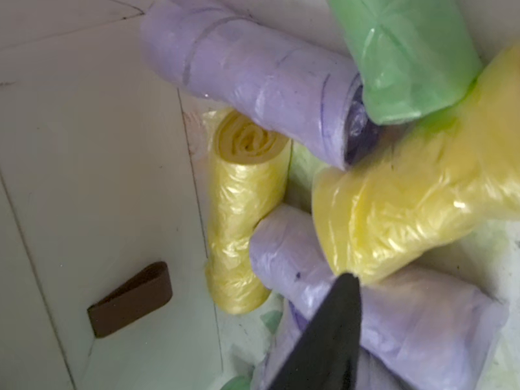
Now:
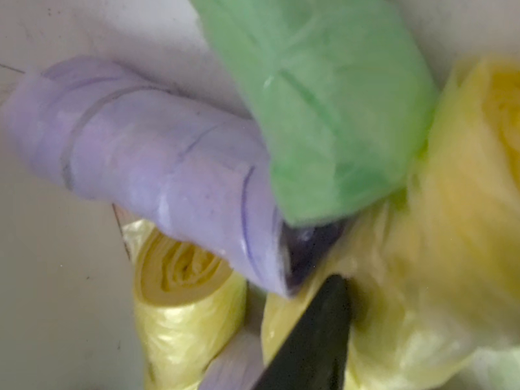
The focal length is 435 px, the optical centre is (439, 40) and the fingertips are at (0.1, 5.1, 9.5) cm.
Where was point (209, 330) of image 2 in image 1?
[263, 191]
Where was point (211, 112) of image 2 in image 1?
[290, 38]
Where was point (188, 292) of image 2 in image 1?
[250, 158]
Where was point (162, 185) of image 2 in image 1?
[262, 83]
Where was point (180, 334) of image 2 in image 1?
[243, 189]
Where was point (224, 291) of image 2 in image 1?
[275, 163]
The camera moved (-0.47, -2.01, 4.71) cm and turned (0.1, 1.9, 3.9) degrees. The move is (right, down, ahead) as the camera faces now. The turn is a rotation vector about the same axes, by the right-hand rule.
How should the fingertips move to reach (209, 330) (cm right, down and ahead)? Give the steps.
Match in image 1: (263, 191)
Lens distortion: small
With the camera's turn undone = (263, 191) rotated by (-0.1, -1.9, -3.9) degrees = (257, 206)
Parallax in y = 206 - 330 = -124 px
Pixels from centre = 206 - 40 = 166 px
Depth = (focal length * move down - pixels from centre * move ahead) / parallax = (435 * (-2.01) - 166 * 4.71) / (-124) = (-874.35 - 781.86) / (-124) = -1656.21 / (-124) = 13.4 cm
Right of the camera ~ -7.1 cm
Down from the camera ~ 8.3 cm
Offset = (right, down, depth) - fingertips = (-7.1, 8.3, 13.4) - (0.1, 5.1, 9.5) = (-7.2, 3.2, 3.9) cm
Between the fingers? no
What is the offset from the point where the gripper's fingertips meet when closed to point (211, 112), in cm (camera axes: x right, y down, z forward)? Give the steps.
Match in image 1: (290, 38)
Lens distortion: small, but non-square pixels can throw off triangulation
Depth ~ 13.3 cm
Right of the camera ~ -7.0 cm
Down from the camera ~ 2.0 cm
Offset = (right, down, depth) - fingertips = (-7.0, 2.0, 13.3) - (0.1, 5.1, 9.5) = (-7.1, -3.1, 3.8) cm
Between the fingers? no
